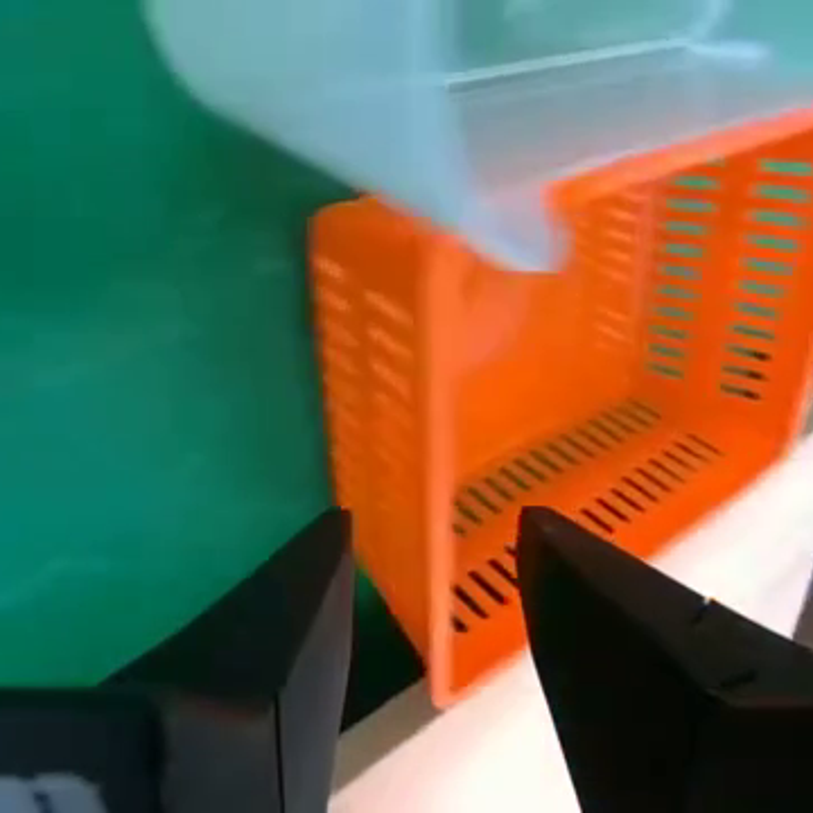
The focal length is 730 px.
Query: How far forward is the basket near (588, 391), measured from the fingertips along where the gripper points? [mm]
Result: 132 mm
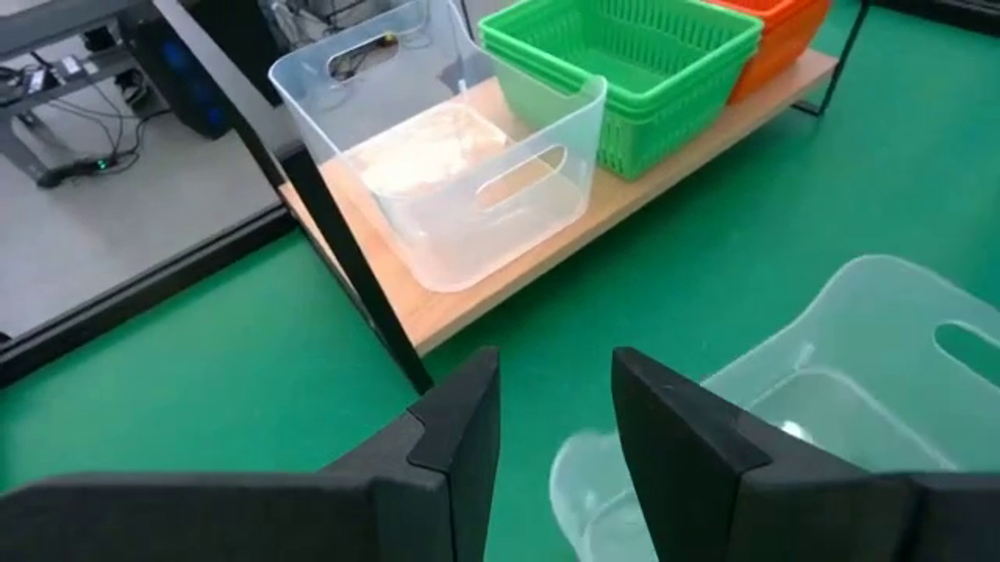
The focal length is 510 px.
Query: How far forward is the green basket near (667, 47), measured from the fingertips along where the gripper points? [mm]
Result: 296 mm
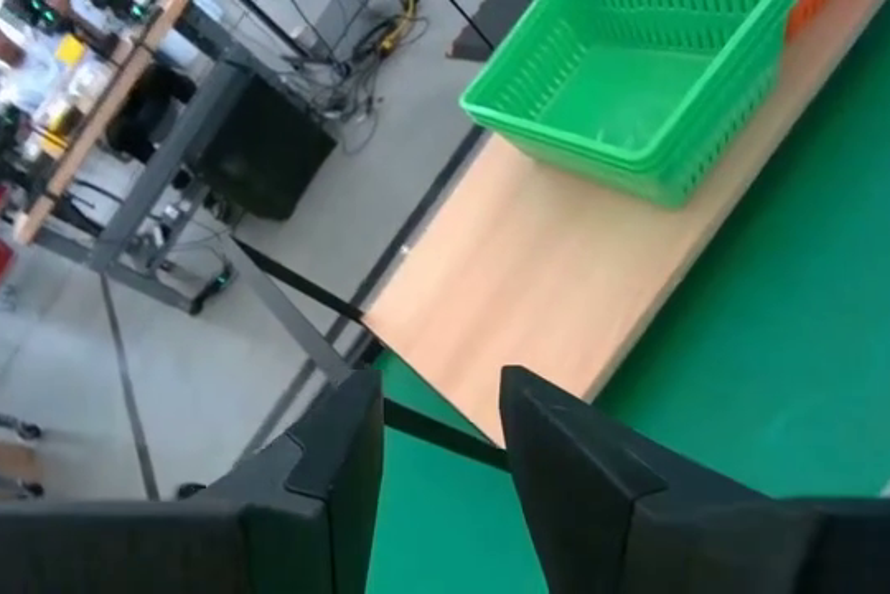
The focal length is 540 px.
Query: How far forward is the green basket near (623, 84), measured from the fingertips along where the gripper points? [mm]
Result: 284 mm
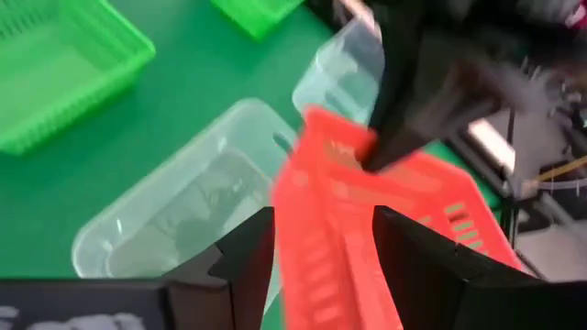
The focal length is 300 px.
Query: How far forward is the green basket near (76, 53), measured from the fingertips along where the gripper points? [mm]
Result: 222 mm
